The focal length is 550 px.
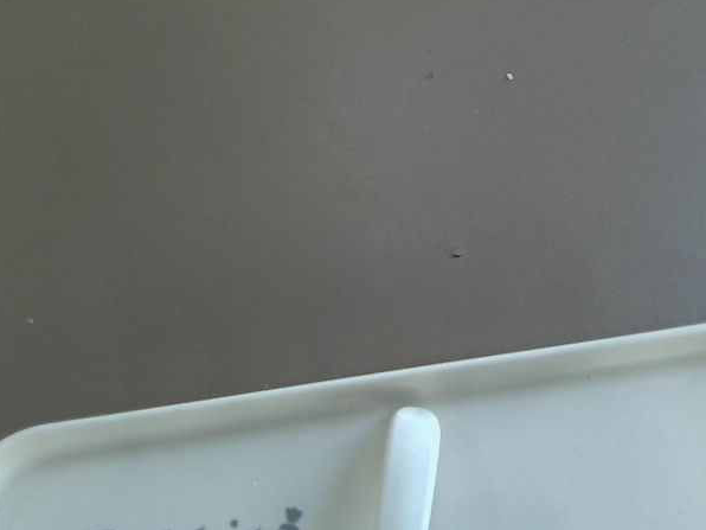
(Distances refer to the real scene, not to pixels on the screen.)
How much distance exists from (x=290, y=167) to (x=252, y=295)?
0.204 ft

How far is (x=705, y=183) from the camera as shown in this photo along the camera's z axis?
0.232 meters

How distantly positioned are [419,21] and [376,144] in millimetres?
79

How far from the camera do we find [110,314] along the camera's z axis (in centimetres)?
22.1

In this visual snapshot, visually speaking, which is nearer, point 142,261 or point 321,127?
point 142,261

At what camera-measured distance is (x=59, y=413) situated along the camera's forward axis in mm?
205

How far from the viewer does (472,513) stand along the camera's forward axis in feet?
0.599

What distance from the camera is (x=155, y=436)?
19.2cm

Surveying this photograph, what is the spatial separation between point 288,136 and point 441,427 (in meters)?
0.143

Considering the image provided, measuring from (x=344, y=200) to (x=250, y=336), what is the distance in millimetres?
70

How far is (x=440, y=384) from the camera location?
0.638 ft

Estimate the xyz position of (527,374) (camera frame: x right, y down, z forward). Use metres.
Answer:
(0.063, 0.039, 0.197)

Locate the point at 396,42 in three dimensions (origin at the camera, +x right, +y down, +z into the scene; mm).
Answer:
(22, -112, 273)

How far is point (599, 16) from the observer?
273mm

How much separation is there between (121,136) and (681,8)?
0.284 m

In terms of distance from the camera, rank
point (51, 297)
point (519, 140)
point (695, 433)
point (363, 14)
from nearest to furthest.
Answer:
1. point (695, 433)
2. point (51, 297)
3. point (519, 140)
4. point (363, 14)

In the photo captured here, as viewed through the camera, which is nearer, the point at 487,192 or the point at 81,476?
the point at 81,476

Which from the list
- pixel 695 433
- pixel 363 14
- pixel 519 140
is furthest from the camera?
pixel 363 14

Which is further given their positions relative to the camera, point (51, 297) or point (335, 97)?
point (335, 97)

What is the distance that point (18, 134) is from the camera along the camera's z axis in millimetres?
260

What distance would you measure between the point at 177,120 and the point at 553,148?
0.572 ft

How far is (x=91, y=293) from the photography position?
0.738 feet

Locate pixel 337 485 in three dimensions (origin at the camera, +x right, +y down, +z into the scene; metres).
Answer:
(-0.005, 0.075, 0.188)
